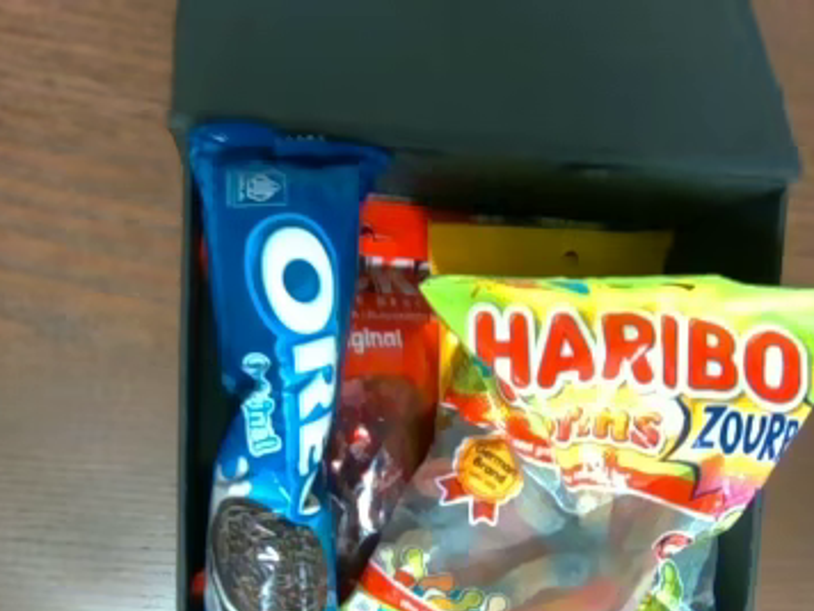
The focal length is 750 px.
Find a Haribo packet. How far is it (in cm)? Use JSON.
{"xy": [636, 385], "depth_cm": 21.0}
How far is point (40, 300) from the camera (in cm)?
28.2
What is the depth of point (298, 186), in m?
0.208
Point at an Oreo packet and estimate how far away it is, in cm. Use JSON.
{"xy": [284, 184], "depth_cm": 20.8}
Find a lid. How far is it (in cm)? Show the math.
Location: (616, 83)
Opposite edges: (177, 50), (779, 91)
Apparent span = √((779 - 177)² + (91 - 50)²) = 603 px
True span ≈ 19.4 cm
Depth = focal length × true span / apparent span = 750 × 19.4 / 603 = 24.1 cm
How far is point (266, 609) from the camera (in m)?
0.218
